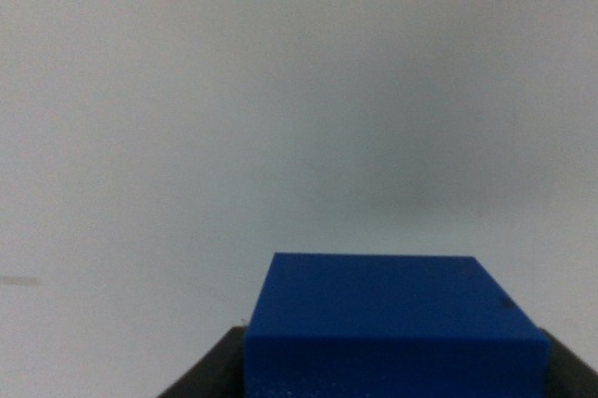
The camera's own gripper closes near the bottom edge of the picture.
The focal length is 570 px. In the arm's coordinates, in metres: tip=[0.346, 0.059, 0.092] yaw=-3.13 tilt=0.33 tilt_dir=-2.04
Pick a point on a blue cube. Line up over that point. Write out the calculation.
Blue cube: at (390, 340)
Where the gripper would land: (376, 383)
Error right in the picture ≈ 0.000 m
Error up in the picture ≈ 0.012 m
Picture right, in the arm's axes = (cos(yaw), sin(yaw)) = (cos(-3.13), sin(-3.13)) = (-1.000, -0.012)
Picture up, in the arm's axes = (-sin(yaw), cos(yaw)) = (0.012, -1.000)
Move = error right × picture right + error up × picture up = 0.000 × (-1.000, -0.012) + 0.012 × (0.012, -1.000) = (0.000, -0.012) m
New position = tip + move = (0.346, 0.059) + (0.000, -0.012) = (0.346, 0.047) m
Length of the move = √(0.000² + (-0.012)²) = 0.012 m
Lined up before moving (within 0.02 m)? 0.012 < 0.02, so yes
